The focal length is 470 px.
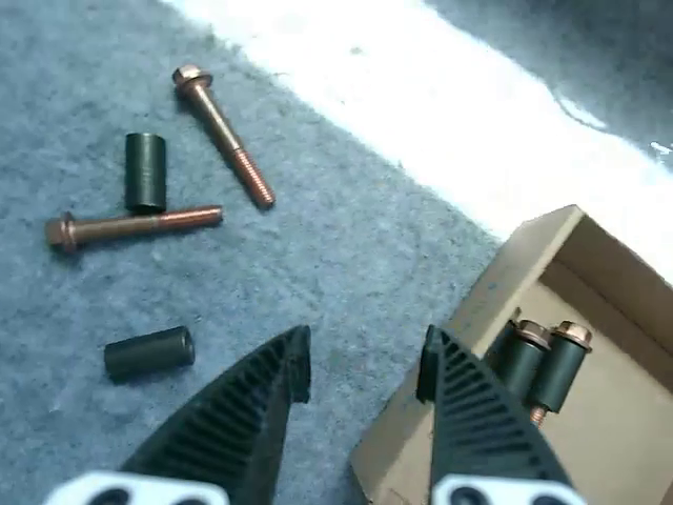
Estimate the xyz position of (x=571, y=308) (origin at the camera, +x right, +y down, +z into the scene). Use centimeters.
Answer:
(12.0, 3.0, 25.6)

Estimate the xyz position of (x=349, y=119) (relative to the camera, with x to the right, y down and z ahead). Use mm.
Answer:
(0, -71, 252)

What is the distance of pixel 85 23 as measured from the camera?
235 mm

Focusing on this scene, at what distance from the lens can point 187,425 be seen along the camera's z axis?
89 mm

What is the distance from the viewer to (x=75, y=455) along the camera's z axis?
21.0 centimetres

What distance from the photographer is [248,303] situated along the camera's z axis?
23.0cm

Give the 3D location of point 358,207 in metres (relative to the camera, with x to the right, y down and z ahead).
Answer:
(0.005, -0.024, 0.246)

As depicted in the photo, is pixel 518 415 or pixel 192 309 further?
pixel 192 309

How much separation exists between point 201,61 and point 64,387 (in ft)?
0.554

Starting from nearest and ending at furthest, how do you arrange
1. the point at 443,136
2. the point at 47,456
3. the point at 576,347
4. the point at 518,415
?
the point at 518,415 → the point at 47,456 → the point at 576,347 → the point at 443,136

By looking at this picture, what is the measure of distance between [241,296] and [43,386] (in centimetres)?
9.4

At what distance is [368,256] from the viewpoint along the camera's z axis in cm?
24.3

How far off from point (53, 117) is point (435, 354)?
8.53 inches

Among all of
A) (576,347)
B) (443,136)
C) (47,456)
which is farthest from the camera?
(443,136)

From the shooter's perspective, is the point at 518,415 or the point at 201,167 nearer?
the point at 518,415

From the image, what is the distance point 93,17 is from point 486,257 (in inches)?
9.24

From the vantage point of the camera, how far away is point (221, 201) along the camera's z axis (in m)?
0.235

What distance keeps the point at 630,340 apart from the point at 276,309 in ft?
0.629

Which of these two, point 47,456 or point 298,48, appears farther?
point 298,48

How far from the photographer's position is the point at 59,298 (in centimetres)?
21.7

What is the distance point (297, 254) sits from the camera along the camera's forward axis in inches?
9.35

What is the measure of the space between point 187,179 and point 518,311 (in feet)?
0.576

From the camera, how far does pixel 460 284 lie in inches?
9.81
